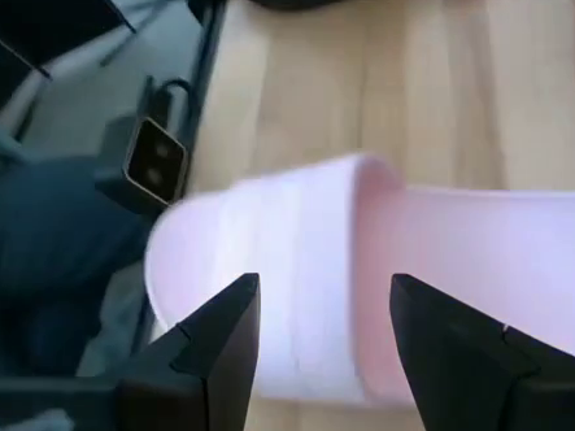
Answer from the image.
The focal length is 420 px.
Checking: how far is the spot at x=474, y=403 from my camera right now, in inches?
2.7
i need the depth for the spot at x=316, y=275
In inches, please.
6.1
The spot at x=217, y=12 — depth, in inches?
13.7
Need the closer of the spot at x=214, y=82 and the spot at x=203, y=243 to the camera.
spot at x=203, y=243
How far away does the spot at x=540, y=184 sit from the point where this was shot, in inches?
7.8
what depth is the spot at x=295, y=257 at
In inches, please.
6.3
